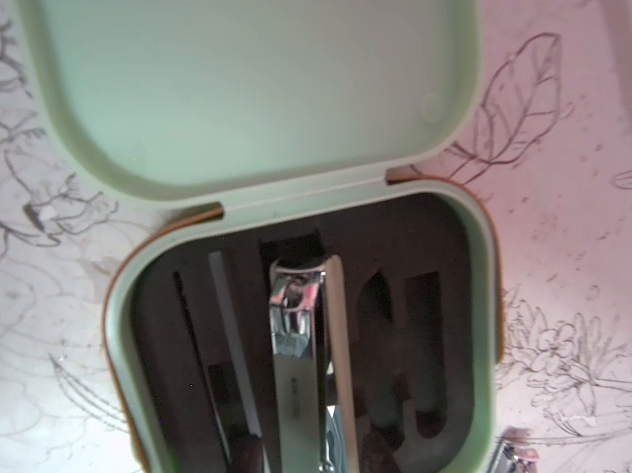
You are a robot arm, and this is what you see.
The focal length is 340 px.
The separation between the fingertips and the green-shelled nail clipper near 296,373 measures 22 mm.
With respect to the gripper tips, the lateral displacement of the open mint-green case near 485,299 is 55 mm to the right.
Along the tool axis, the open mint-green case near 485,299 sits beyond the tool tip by 33 mm.
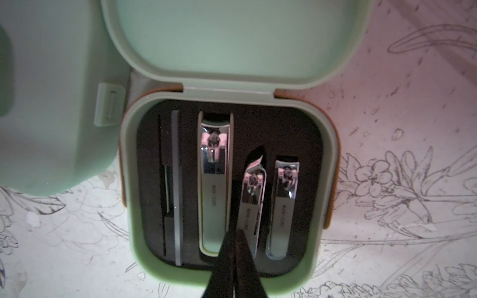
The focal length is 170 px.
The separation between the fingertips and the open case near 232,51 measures 93 mm.
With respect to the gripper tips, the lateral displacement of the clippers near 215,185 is 11 mm to the left.
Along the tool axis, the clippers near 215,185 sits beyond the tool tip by 8 mm.
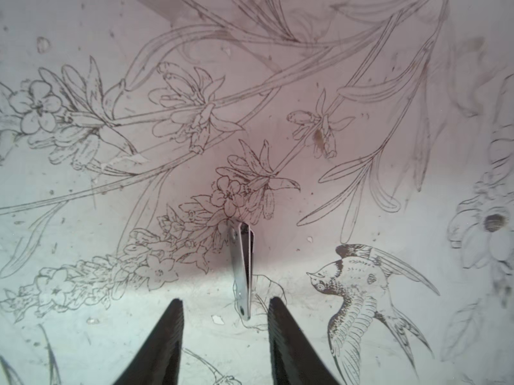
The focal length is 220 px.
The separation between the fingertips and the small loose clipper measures 36 mm.
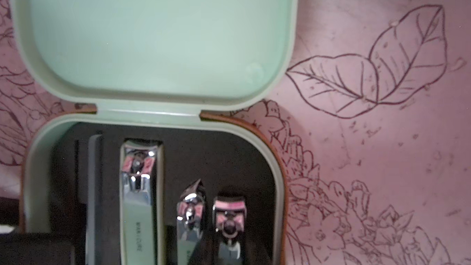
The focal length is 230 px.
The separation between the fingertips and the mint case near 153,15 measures 89 mm.
